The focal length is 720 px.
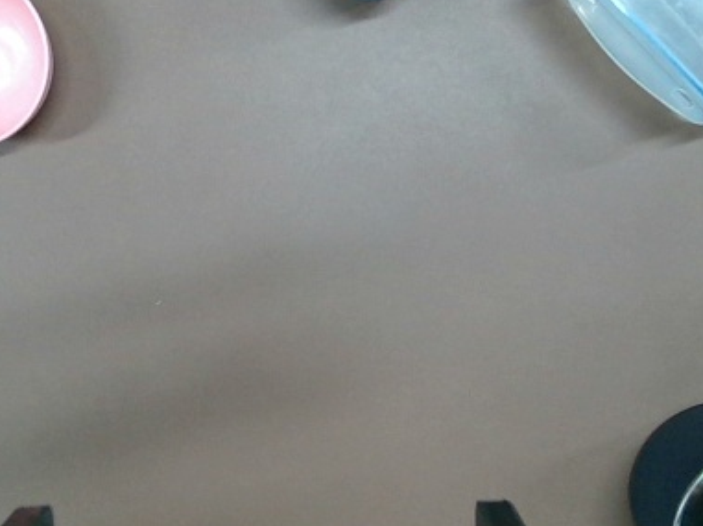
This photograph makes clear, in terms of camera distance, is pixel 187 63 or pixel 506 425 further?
pixel 506 425

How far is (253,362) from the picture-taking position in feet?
1.946

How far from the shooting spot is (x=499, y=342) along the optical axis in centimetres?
60.1

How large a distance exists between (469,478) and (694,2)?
0.409 meters

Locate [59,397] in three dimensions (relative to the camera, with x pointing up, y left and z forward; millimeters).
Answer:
(-113, 246, 590)

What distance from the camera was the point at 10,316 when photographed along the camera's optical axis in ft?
1.895

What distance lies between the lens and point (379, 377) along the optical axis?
600 millimetres

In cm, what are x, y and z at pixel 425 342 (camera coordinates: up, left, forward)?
(-6.6, -6.1, 59.8)

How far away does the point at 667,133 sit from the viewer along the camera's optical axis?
1.910ft

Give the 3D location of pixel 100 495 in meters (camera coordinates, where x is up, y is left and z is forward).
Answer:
(-0.200, 0.216, 0.604)

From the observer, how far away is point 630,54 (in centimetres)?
51.9

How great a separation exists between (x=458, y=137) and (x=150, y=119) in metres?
0.246

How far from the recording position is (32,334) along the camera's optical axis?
1.905 ft

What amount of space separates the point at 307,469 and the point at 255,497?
5.1 centimetres

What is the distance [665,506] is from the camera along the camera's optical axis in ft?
1.859

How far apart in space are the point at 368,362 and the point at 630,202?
250mm

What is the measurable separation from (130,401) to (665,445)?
1.460 feet

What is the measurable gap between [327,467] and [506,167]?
29.2 cm

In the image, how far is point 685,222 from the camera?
594 millimetres

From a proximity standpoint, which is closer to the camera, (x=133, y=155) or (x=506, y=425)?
(x=133, y=155)
